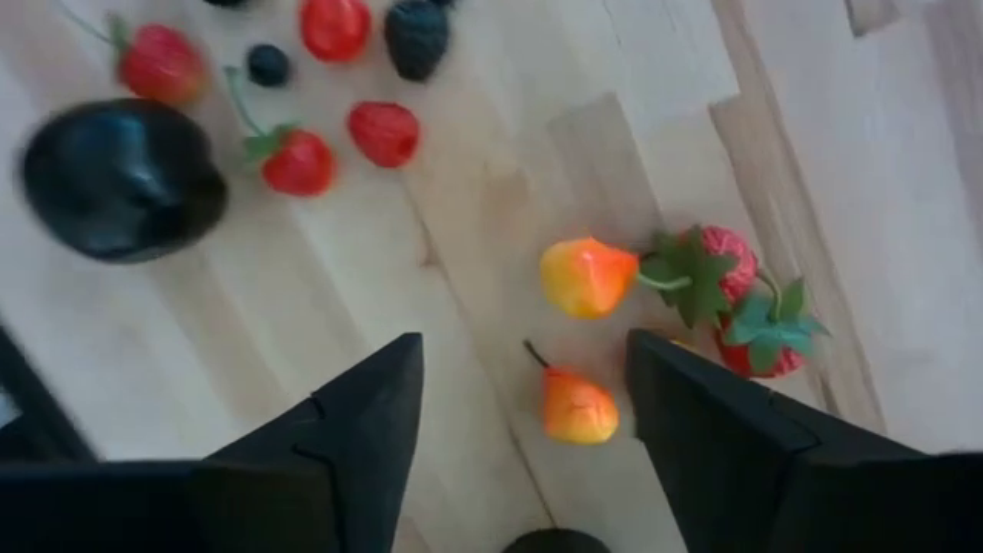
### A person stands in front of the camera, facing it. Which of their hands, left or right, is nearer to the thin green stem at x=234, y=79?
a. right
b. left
a

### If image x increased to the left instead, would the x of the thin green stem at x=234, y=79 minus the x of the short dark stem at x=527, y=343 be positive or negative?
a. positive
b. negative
a

